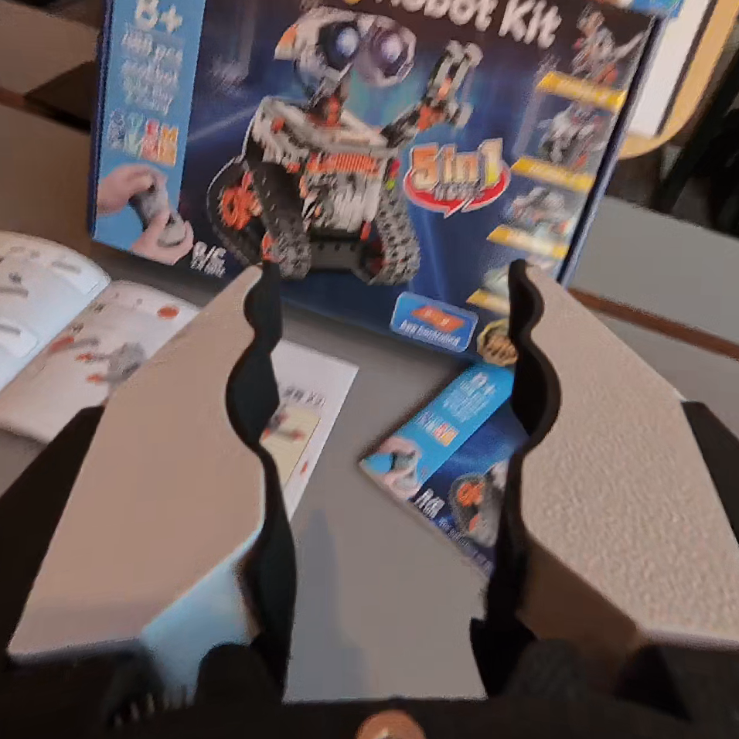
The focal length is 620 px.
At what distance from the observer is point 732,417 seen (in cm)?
43.9

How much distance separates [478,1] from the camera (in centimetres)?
32.3

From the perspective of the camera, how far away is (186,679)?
71mm

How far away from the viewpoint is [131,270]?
457 mm

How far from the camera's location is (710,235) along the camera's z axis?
0.586m

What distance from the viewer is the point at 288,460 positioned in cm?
37.4

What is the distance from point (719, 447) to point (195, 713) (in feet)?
0.230

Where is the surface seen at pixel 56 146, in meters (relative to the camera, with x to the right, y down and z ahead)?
(-0.266, -0.195, 0.533)

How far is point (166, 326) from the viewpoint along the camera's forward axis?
41.7 cm

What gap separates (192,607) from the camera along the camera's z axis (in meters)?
0.069

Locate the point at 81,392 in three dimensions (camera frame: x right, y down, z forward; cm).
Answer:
(-16.5, 1.0, 37.5)

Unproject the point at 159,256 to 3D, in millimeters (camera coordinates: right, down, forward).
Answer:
(-142, -82, 431)

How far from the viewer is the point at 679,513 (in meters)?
0.075
